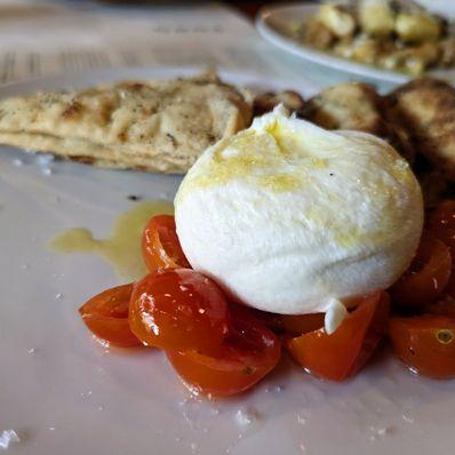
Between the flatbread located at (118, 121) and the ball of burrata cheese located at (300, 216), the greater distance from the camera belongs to the flatbread.
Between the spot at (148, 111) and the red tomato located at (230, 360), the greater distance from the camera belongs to the spot at (148, 111).
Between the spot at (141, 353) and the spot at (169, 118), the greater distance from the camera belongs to the spot at (169, 118).
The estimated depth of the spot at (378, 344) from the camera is 0.300 meters.
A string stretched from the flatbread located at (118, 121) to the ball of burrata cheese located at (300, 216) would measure 0.123 meters.
